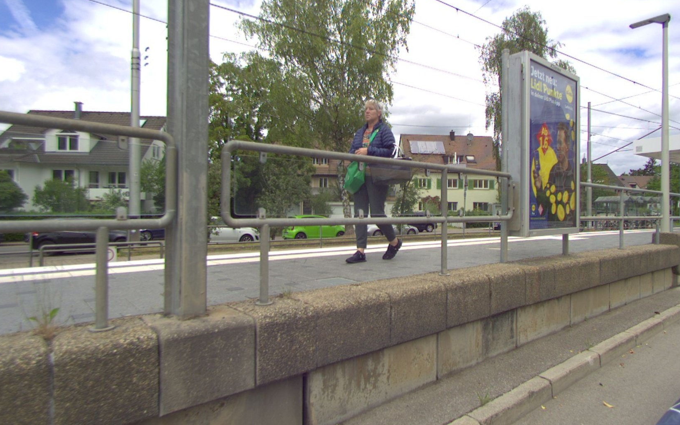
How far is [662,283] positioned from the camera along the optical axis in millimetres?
6542

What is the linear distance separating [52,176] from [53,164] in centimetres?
94

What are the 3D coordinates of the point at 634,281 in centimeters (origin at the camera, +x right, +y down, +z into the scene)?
(427, 96, 580)

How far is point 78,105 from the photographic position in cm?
4077

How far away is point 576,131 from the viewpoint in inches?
189

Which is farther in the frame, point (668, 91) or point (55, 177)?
point (55, 177)

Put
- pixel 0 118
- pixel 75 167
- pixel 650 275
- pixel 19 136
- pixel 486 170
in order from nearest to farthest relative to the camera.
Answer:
pixel 0 118 < pixel 486 170 < pixel 650 275 < pixel 75 167 < pixel 19 136

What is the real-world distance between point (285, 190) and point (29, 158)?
136 ft

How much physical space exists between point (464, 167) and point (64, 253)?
63.8ft

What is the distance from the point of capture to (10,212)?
2873 cm

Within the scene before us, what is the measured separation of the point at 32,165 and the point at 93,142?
4804mm

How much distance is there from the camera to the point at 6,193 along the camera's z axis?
1108 inches

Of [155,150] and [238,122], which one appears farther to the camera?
[155,150]

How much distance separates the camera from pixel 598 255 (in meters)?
4.87

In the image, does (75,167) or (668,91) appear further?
(75,167)

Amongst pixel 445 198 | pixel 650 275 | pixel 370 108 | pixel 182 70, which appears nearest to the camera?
pixel 182 70

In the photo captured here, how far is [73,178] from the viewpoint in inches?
1262

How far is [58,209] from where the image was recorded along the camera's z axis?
30620 millimetres

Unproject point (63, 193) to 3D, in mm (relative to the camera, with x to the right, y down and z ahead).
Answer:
(-20060, -1337, 30517)

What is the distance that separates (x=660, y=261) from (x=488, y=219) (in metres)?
4.25

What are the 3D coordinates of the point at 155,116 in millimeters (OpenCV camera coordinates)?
(-18258, -9185, 41339)

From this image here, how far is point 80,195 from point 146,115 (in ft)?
38.8

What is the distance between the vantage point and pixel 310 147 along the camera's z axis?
257cm
